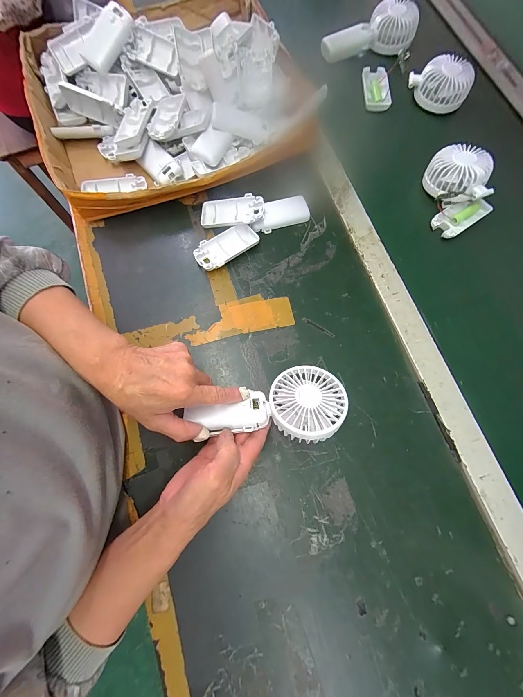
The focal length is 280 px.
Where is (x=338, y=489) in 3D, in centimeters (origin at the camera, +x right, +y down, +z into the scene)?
(9.4, 17.2, 33.8)

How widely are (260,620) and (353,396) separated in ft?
0.89

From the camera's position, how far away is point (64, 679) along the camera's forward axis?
239 mm

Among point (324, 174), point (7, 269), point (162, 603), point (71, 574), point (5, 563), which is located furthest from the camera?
point (324, 174)

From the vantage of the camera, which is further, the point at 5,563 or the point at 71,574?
the point at 71,574

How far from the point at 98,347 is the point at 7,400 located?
7.9 centimetres

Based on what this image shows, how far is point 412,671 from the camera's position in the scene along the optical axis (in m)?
0.29

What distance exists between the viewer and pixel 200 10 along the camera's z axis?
497 millimetres

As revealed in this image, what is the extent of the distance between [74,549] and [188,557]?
126 mm

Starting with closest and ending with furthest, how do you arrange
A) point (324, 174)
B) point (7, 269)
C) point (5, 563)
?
1. point (5, 563)
2. point (7, 269)
3. point (324, 174)

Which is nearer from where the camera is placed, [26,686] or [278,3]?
[26,686]

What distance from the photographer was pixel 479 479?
1.103 feet

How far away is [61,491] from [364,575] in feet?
1.08

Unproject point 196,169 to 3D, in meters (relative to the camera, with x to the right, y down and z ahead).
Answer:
(-0.100, -0.275, 0.425)

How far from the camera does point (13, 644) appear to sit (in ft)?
0.61

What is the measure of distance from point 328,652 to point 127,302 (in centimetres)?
47.9

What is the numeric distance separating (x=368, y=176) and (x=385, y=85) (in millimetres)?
141

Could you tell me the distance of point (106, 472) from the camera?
0.28 meters

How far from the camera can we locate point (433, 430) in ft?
1.17

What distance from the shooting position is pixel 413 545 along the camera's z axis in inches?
12.74

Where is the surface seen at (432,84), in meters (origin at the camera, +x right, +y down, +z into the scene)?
(0.294, -0.455, 0.476)

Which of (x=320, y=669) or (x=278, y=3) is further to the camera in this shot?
(x=278, y=3)

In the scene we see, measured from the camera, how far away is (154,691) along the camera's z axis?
80.2cm
